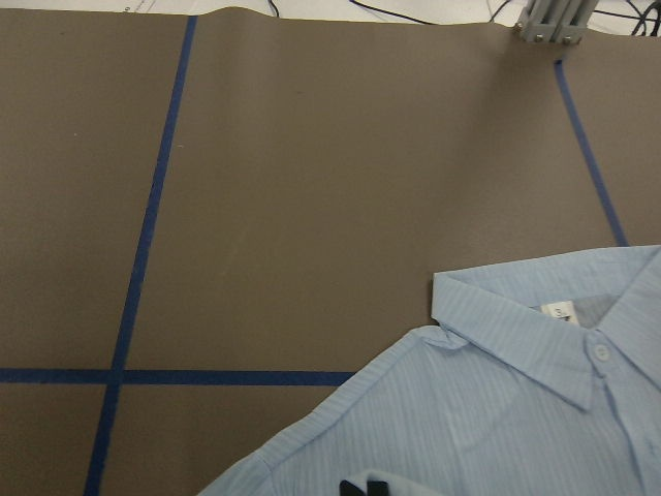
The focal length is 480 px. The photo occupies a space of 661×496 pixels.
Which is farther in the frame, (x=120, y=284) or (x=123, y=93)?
(x=123, y=93)

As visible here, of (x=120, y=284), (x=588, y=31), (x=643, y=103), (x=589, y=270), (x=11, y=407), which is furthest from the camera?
(x=588, y=31)

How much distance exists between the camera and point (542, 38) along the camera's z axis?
0.523m

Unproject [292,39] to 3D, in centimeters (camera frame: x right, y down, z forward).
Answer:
(-4.1, -22.8, 51.8)

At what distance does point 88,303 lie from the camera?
35.8cm

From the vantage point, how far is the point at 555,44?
1.744 ft

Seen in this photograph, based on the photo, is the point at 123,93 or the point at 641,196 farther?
the point at 123,93

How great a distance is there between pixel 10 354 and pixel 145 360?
0.094m

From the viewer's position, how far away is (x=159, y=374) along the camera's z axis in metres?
0.335

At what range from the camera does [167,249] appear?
38.4 centimetres

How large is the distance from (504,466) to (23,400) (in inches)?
12.61

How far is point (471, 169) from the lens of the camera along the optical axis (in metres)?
0.441

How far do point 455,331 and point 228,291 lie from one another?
6.85 inches

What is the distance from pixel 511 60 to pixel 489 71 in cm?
3.4

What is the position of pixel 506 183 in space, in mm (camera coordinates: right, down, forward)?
(159, -61, 435)

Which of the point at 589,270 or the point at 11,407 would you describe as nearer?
the point at 11,407

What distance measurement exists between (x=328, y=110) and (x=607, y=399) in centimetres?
33.8

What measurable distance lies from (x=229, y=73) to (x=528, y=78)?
31.1 cm

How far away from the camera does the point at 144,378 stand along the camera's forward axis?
1.093ft

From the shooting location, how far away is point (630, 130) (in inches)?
18.74

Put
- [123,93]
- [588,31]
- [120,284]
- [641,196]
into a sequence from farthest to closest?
1. [588,31]
2. [123,93]
3. [641,196]
4. [120,284]

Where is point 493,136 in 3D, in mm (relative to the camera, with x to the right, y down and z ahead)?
(156, -110, 463)

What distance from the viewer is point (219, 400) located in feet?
1.075
